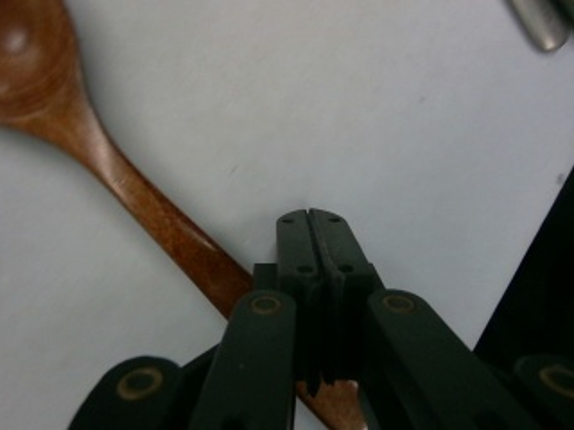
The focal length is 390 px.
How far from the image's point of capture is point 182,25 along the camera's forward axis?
0.108 meters

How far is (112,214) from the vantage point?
0.103 metres

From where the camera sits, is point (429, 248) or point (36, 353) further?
point (429, 248)

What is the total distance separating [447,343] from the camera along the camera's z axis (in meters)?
0.059

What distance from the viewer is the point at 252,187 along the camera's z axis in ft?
0.363

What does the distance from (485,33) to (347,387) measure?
11.7cm

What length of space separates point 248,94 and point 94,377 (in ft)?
0.288

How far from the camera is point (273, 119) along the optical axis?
0.112 metres

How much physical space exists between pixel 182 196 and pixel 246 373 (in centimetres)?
6.5

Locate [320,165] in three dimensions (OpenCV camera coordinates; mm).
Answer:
(10, -14, 115)

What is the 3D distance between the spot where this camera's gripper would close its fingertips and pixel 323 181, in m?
0.018

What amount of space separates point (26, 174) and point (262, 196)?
0.205ft

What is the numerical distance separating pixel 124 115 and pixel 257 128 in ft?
0.119

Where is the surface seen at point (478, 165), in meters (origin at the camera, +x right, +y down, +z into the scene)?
(0.061, -0.016, 0.125)

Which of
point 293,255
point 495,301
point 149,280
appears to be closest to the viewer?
point 293,255

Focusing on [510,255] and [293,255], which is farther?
[510,255]

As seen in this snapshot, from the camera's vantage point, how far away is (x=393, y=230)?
0.119 m

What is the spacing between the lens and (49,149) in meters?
0.100

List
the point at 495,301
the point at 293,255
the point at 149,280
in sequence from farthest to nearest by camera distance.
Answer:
the point at 495,301, the point at 149,280, the point at 293,255

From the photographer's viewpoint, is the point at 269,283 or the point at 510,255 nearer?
the point at 269,283

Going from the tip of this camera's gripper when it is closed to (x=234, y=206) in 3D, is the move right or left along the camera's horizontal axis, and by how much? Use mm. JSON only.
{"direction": "left", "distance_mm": 21}

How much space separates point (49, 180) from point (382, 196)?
9.3 centimetres

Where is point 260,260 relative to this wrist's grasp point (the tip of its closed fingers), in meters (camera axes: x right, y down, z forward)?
(-0.014, 0.005, -0.004)

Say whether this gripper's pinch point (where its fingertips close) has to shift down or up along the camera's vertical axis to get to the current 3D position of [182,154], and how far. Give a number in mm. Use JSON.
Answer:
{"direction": "up", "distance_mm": 24}

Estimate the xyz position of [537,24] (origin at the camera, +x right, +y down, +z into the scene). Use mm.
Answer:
(81, -62, 128)

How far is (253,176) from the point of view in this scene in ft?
0.363

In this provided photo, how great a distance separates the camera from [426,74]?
12.2 centimetres
